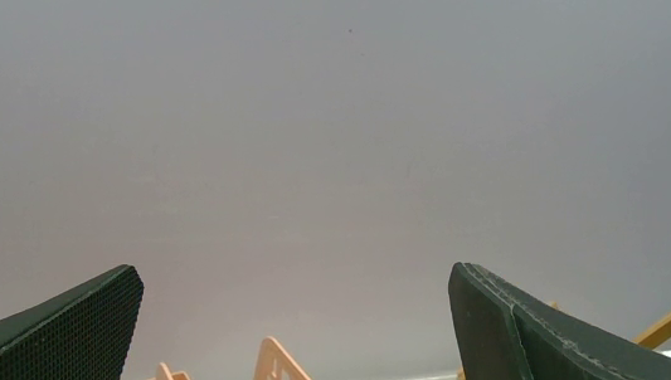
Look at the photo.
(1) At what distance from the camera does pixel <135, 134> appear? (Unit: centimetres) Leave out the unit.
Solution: 61.6
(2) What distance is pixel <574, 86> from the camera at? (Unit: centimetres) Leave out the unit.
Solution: 73.3
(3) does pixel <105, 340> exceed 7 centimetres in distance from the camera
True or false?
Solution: True
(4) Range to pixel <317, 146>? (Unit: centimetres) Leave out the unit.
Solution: 67.2
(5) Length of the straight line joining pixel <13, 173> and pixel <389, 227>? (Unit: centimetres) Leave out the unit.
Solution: 45.8
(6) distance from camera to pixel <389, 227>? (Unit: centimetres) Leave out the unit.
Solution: 73.2
